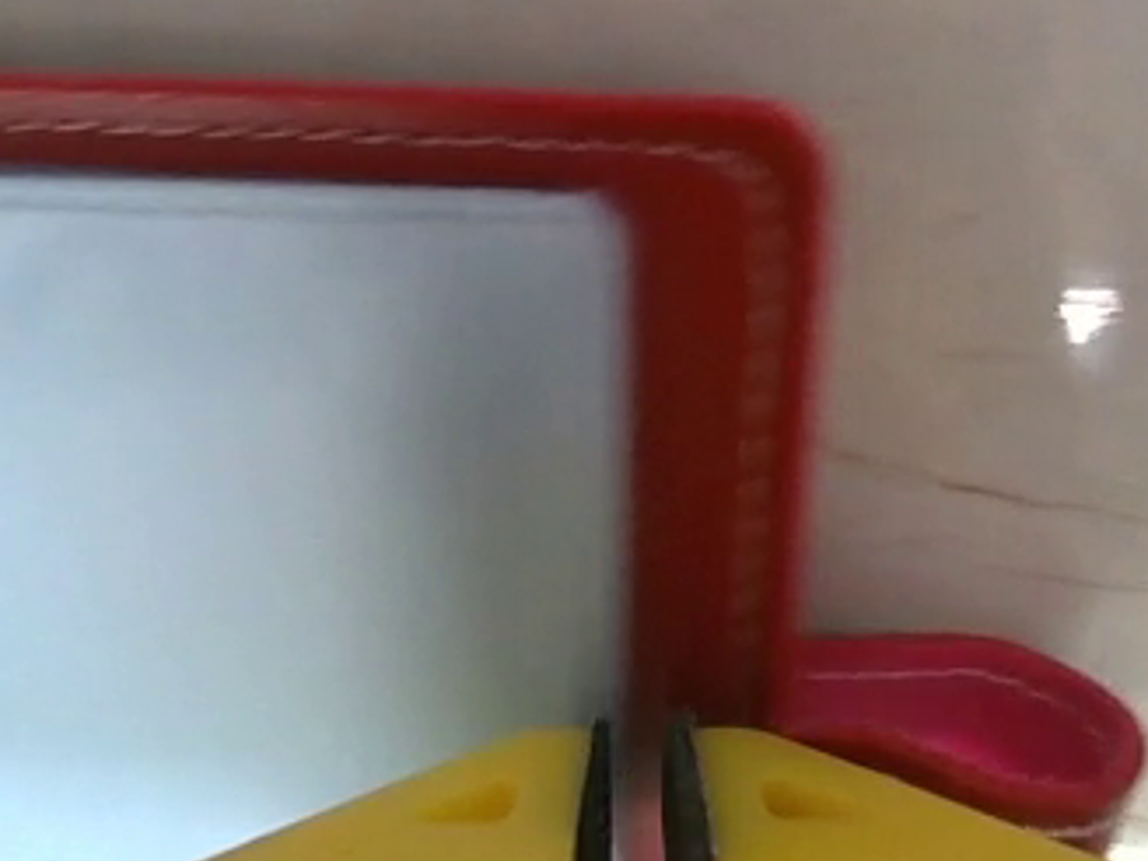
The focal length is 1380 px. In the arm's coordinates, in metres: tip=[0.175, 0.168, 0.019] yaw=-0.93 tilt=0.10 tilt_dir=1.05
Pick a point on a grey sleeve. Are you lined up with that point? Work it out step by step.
Grey sleeve: pixel (180, 558)
Spot straight below the gripper: (640, 765)
Error right in the picture ≈ -0.031 m
Error up in the picture ≈ 0.016 m
Picture right, in the arm's axes = (cos(yaw), sin(yaw)) = (cos(-0.93), sin(-0.93)) = (0.598, -0.802)
Picture up, in the arm's axes = (-sin(yaw), cos(yaw)) = (0.802, 0.598)
Move = error right * picture right + error up * picture up = -0.031 * (0.598, -0.802) + 0.016 * (0.802, 0.598) = (-0.006, 0.034) m
Goal = tip + move = (0.175, 0.168) + (-0.006, 0.034) = (0.169, 0.202) m
Distance to move = sqrt((-0.006)^2 + 0.034^2) = 0.035 m
Lined up (within 0.02 m)? 0.035 >= 0.02, so no
